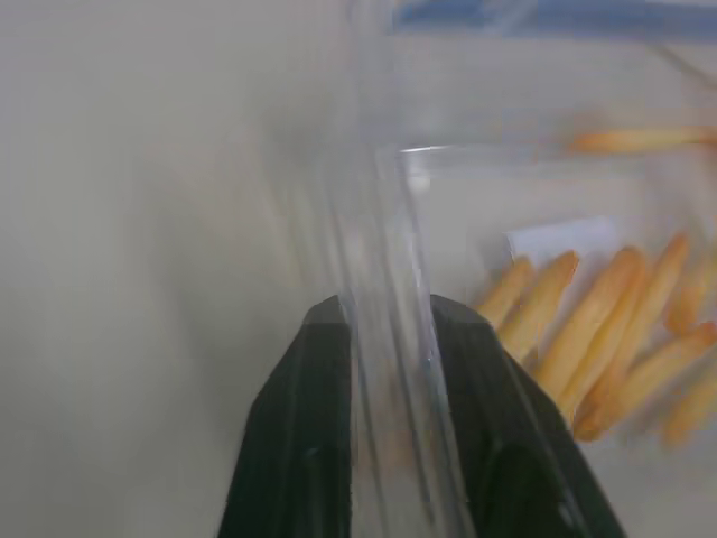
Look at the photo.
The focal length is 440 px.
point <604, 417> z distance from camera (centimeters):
13.2
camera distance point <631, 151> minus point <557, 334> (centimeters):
3.0
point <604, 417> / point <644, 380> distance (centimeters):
2.1
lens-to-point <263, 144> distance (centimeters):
14.2
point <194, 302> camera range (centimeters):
12.5
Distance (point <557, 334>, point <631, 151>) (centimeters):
8.3
